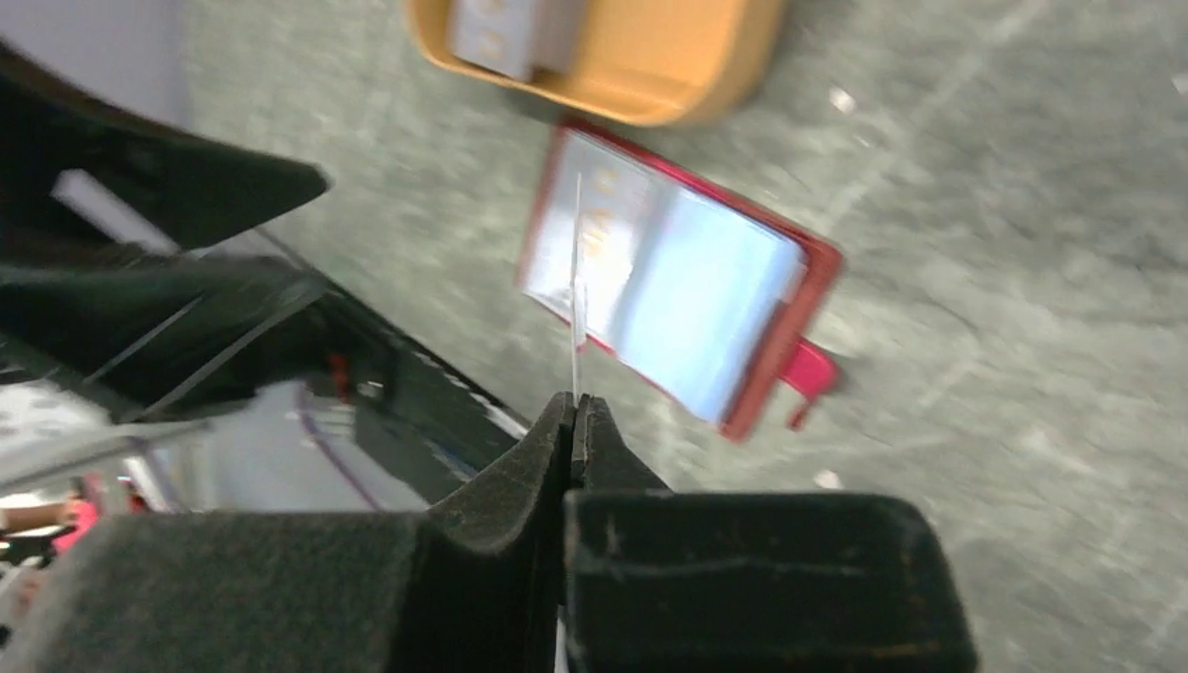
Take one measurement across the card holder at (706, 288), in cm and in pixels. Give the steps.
Actual size: about 9.9 cm
Edge pixels: (633, 368), (729, 192)
Size in pixels = sqrt((729 - 633)^2 + (368 - 192)^2) = 200 px
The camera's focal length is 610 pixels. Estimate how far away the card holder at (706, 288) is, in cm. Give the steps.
Depth = focal length * actual size / size in pixels = 610 * 9.9 / 200 = 30.2 cm
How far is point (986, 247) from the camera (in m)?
0.215
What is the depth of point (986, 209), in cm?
21.3
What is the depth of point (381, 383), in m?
0.469
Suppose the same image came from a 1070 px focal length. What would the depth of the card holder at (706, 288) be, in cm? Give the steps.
Depth = focal length * actual size / size in pixels = 1070 * 9.9 / 200 = 53.0 cm
